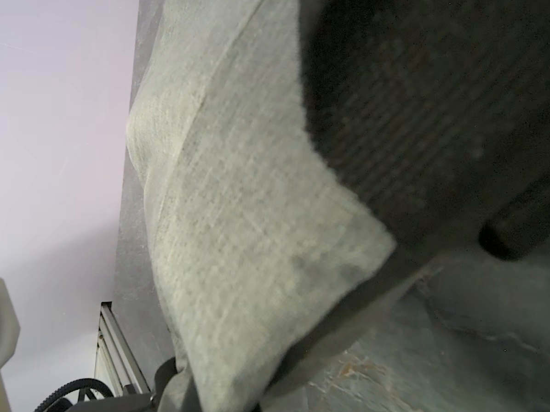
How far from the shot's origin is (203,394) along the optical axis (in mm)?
73

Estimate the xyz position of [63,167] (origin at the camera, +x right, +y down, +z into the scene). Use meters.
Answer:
(-0.358, -0.062, 0.466)

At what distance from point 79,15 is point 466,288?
0.583 metres

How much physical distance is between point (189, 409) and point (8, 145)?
54.4 centimetres

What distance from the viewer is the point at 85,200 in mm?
494

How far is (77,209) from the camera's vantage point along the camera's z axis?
1.606 feet

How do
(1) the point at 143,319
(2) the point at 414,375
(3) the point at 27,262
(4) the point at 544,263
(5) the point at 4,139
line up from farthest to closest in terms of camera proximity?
1. (3) the point at 27,262
2. (5) the point at 4,139
3. (1) the point at 143,319
4. (2) the point at 414,375
5. (4) the point at 544,263

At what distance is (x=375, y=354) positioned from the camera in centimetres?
13.9

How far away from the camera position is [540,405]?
0.104 metres

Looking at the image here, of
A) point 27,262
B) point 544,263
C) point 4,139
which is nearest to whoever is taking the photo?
point 544,263

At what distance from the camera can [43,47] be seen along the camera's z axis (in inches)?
16.65

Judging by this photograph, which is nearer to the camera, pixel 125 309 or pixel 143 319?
pixel 143 319

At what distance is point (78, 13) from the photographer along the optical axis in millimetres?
442

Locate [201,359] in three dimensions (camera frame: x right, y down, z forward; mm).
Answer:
(-19, 37, 78)

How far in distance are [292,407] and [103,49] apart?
541 mm

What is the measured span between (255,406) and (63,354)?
646 mm

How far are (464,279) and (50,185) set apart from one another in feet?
1.837

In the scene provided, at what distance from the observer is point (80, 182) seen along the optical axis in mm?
484

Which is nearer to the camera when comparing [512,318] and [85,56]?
[512,318]

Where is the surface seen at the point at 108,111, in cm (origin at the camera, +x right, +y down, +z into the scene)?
(-28.6, -15.3, 48.8)

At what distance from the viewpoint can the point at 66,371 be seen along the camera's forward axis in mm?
533

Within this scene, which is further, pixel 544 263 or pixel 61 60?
pixel 61 60

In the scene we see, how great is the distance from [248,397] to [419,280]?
0.084 metres
